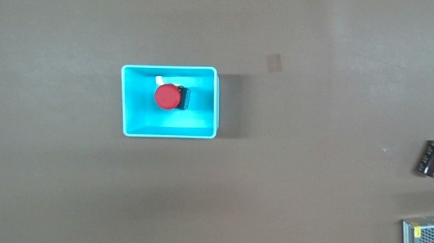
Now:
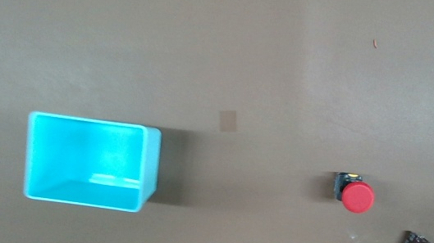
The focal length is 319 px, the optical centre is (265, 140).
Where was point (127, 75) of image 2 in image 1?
[187, 33]
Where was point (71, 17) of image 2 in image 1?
out of view
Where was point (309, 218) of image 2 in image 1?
[348, 138]
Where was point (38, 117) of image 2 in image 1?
[128, 69]
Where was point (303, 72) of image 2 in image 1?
[332, 16]
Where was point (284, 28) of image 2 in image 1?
out of view
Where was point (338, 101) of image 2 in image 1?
[363, 37]
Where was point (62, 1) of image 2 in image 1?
out of view
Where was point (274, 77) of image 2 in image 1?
[309, 22]
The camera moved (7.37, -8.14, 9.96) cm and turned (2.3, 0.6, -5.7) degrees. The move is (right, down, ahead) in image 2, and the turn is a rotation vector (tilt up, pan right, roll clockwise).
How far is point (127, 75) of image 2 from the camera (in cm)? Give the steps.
In image 1: (187, 33)
Lens distortion: small
Corrected for the turn = (187, 33) rotated by (-2.3, -0.6, 5.7) degrees = (195, 40)
Disparity in x = 195 − 127 = 68 px
Pixels from centre = 195 − 265 = -70 px
Depth = (focal length × move right − pixels from centre × move ahead) ÷ disparity = (319 × 7.37 − (-70) × 9.96) ÷ 68 = (2351.03 − (-697.2)) ÷ 68 = 3048.23 ÷ 68 = 44.8 cm
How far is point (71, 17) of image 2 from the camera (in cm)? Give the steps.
In image 1: out of view, so can't triangulate
Depth ≈ 43.8 cm
